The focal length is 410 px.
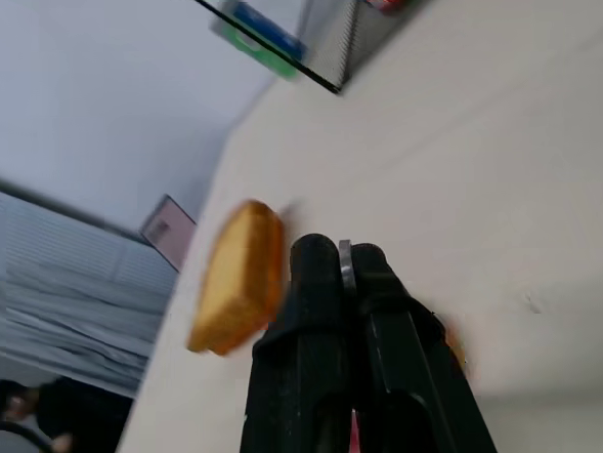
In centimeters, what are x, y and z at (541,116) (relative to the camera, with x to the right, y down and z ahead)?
(11.8, -5.4, 20.0)

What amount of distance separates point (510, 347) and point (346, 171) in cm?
21.9

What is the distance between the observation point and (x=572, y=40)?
20.3cm

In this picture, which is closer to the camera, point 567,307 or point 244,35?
point 567,307

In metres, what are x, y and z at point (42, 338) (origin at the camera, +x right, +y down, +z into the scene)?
(-0.802, 0.347, 1.227)

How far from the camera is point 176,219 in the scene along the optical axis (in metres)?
1.067

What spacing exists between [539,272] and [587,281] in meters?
0.018

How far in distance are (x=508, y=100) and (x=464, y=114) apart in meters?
0.030

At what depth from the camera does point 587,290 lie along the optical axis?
0.487ft

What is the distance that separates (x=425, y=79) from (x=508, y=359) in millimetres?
218

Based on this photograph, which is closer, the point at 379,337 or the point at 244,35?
the point at 379,337

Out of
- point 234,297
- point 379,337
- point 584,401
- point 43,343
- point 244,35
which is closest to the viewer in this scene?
point 379,337

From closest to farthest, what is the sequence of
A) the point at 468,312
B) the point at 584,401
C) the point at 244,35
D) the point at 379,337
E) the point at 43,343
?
the point at 379,337
the point at 584,401
the point at 468,312
the point at 244,35
the point at 43,343

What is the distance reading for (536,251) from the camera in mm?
171

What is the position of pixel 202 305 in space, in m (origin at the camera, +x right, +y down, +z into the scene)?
(-0.092, 0.074, 0.373)

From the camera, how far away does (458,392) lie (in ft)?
0.197

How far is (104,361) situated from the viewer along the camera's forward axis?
1281 millimetres

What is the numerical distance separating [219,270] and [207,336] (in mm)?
61

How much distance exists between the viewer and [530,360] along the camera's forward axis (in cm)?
15.4

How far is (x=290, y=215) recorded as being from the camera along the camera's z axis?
1.373ft

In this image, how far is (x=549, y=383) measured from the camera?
146 mm

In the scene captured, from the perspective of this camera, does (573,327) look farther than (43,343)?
No

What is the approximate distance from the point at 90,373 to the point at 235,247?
116.9 centimetres
